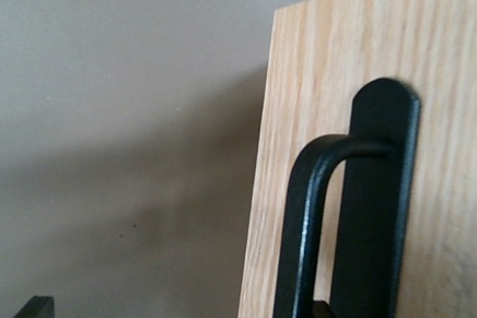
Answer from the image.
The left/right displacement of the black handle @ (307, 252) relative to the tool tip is 44 mm to the right.
